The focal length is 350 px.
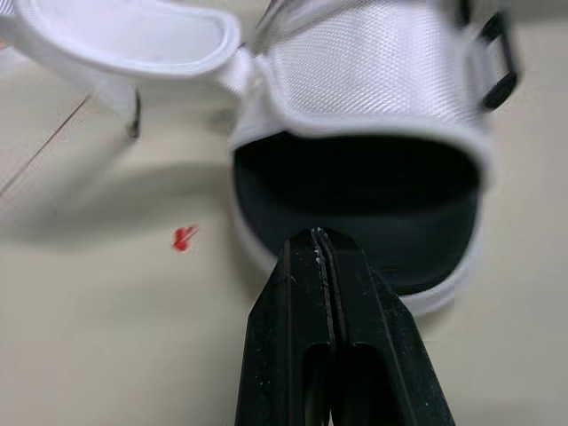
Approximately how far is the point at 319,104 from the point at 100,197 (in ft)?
0.43

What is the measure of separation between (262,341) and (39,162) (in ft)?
0.71

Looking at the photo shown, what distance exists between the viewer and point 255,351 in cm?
6.1

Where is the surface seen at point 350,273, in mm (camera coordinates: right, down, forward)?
(13, 12, 68)

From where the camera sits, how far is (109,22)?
13.7cm

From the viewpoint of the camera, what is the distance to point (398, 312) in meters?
0.06

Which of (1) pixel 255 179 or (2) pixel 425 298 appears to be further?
(1) pixel 255 179

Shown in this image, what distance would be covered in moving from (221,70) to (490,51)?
9.1cm

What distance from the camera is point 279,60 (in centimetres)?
11.8

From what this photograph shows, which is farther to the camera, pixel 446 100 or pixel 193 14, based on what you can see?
pixel 193 14

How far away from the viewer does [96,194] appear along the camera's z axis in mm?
180

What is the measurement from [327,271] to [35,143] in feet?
0.80

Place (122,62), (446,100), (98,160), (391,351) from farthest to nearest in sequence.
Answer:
(98,160) > (122,62) > (446,100) > (391,351)

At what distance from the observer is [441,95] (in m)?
0.10

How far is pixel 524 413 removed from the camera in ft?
0.29

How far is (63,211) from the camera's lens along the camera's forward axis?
0.580 ft

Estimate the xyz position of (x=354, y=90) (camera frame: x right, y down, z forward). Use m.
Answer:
(0.019, -0.034, 0.095)

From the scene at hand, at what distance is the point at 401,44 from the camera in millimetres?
97

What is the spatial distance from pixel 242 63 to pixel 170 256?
83 millimetres

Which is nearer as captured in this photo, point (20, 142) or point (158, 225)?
point (158, 225)

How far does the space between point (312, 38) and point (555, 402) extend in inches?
4.77

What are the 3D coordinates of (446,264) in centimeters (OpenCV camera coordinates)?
(4.9, 1.5, 10.5)

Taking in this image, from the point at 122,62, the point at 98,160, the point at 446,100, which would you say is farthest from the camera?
the point at 98,160
